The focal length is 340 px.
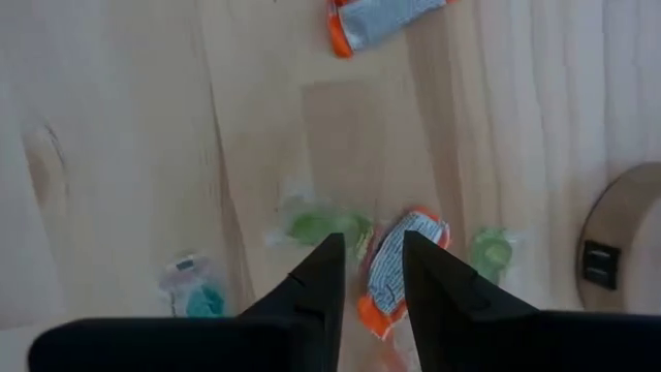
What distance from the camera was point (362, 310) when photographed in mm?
196

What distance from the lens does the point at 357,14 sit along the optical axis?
0.575 feet

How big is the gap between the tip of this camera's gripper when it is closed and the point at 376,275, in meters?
0.094

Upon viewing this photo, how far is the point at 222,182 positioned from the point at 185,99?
4.6cm

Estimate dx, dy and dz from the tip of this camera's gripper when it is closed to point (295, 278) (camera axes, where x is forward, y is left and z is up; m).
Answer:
(-0.035, 0.019, -0.002)

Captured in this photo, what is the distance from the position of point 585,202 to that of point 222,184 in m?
0.241

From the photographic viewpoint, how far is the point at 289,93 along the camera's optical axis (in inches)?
7.23

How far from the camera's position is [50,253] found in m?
0.166

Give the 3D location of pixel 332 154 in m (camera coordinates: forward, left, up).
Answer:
(0.192, 0.001, 0.019)

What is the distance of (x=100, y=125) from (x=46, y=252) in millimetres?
69

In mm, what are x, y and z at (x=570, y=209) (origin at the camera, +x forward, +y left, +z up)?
(231, -164, -15)

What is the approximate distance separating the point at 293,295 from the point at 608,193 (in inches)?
10.14

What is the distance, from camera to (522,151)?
0.218 metres

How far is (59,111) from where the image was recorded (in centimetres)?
16.1

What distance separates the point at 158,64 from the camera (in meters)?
0.169

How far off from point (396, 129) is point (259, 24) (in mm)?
95

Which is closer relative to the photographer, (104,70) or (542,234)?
(104,70)

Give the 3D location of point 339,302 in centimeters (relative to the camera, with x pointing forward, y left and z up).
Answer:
(8.5, -0.1, -2.9)

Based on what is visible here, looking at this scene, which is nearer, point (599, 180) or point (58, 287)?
point (58, 287)

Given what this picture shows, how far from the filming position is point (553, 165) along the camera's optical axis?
0.224m

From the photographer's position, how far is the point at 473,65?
0.672ft

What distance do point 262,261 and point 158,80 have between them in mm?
110

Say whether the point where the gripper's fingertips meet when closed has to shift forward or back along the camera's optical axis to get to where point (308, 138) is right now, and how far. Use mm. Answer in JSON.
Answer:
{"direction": "forward", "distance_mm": 79}

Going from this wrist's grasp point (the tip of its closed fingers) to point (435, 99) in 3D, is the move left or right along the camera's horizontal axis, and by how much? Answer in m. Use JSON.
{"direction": "right", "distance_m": 0.051}

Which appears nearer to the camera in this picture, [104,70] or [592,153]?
[104,70]
